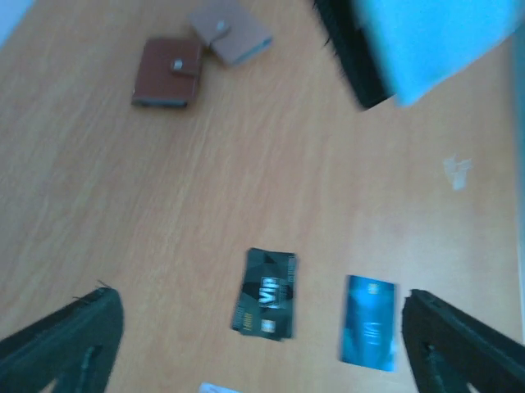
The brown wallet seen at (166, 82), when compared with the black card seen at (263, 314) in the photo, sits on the left.
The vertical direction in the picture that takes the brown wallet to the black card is down.
